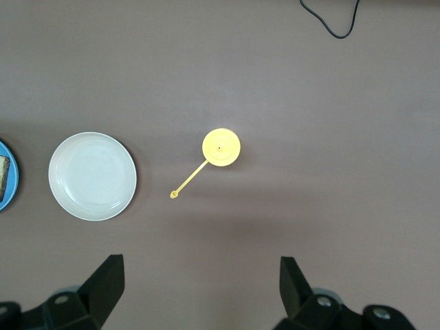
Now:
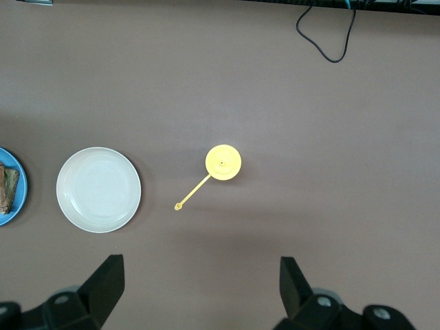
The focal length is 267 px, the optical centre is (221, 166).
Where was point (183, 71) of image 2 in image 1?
[178, 49]
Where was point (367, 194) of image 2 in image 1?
[372, 179]
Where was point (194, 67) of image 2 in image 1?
[190, 45]
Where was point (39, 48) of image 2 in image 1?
[22, 25]
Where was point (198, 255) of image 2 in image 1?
[197, 242]
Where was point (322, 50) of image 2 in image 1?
[327, 25]
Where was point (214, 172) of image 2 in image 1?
[212, 158]
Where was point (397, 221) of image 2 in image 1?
[402, 207]
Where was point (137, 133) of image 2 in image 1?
[131, 116]
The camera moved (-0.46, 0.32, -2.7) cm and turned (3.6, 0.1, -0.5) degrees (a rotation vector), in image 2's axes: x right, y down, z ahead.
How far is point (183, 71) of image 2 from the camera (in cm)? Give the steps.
Match in image 1: (178, 49)
Lens distortion: small
Without the rotation = (178, 49) rotated by (-3.6, -0.1, 0.5) degrees = (180, 68)
Disparity in x = 180 - 183 = -3 px, too small to triangulate
Estimated depth: about 61.9 cm
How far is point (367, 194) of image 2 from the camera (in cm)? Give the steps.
Match in image 1: (372, 179)
Lens distortion: small
Without the rotation = (372, 179) rotated by (-3.6, -0.1, 0.5) degrees = (372, 197)
Disparity in x = 372 - 367 = 5 px, too small to triangulate
Estimated depth: about 61.6 cm
